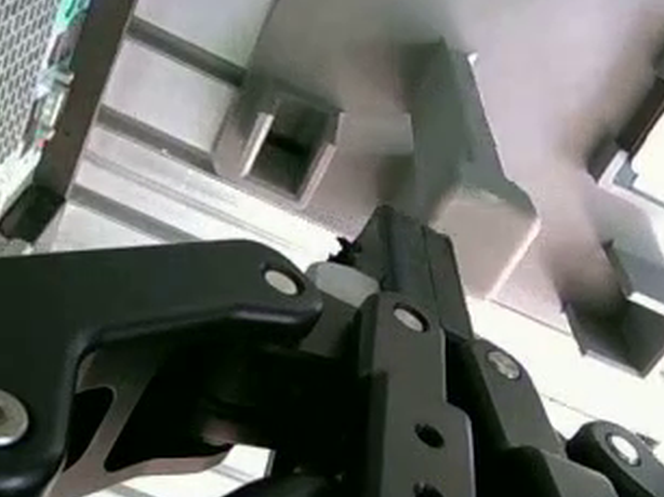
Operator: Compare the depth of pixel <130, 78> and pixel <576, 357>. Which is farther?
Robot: It would be pixel <576, 357>.
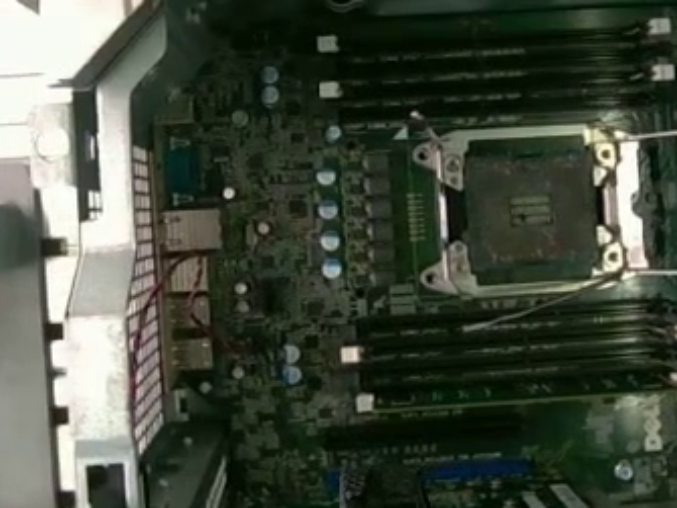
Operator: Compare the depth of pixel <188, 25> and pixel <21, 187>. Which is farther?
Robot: It would be pixel <21, 187>.
